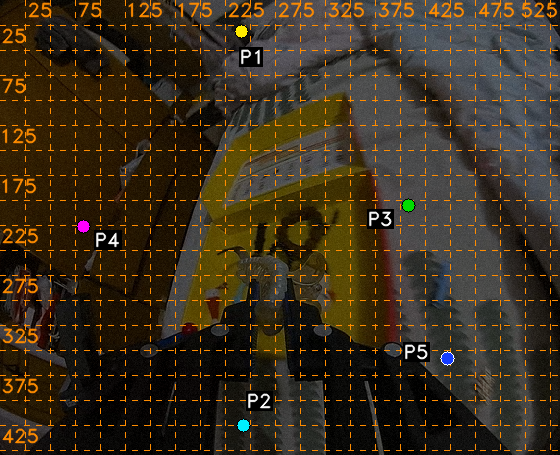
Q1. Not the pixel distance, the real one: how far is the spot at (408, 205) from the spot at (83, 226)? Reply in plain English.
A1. Best guess: 1079 millimeters.

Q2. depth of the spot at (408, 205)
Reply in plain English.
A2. 307 millimeters.

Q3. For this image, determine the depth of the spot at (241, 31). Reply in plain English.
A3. 1062 millimeters, roughly.

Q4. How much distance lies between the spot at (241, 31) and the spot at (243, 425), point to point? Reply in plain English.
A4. I'd say 1752 millimeters.

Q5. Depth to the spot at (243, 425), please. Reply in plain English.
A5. I'd say 255 millimeters.

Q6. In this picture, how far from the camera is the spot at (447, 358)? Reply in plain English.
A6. Depth: 176 millimeters.

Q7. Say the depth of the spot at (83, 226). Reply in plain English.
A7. Close to 706 millimeters.

